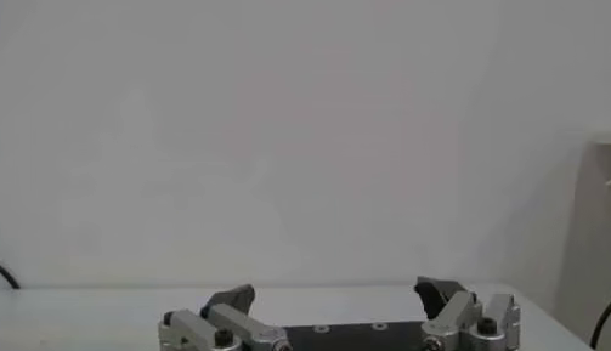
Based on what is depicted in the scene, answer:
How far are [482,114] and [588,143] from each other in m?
0.150

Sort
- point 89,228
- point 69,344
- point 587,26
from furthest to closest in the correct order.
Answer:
point 89,228
point 587,26
point 69,344

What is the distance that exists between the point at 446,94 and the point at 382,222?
0.636 ft

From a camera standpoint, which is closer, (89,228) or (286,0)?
(286,0)

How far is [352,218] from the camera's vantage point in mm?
562

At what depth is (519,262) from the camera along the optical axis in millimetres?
557

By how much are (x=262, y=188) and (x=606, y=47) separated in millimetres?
491

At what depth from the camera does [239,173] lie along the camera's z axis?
0.559 m

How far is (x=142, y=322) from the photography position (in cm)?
47.8

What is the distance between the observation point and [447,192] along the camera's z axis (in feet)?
1.806

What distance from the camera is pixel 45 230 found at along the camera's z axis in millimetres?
579

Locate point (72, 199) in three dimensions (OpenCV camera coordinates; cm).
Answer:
(-33.0, 3.5, 57.1)

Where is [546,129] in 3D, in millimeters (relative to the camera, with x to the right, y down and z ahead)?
(325, -62, 532)

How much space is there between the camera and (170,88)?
0.544 metres

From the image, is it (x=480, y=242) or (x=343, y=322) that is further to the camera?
(x=480, y=242)

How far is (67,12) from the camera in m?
0.534

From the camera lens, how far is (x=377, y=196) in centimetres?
55.6

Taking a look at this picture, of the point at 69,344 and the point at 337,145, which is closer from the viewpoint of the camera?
the point at 69,344

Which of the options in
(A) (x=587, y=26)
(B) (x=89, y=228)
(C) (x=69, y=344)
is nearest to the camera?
(C) (x=69, y=344)

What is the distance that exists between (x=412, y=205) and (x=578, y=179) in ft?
0.747

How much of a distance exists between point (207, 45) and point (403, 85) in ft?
0.864

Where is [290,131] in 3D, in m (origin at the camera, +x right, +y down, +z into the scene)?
(-0.019, -0.058, 0.547)

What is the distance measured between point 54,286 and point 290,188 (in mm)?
384
